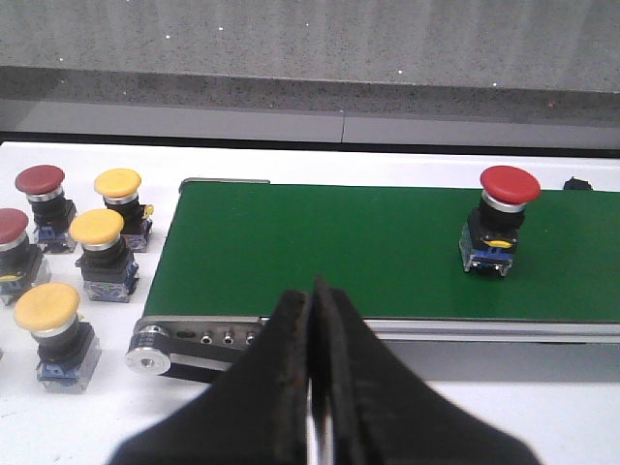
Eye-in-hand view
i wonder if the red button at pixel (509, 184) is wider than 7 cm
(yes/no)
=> No.
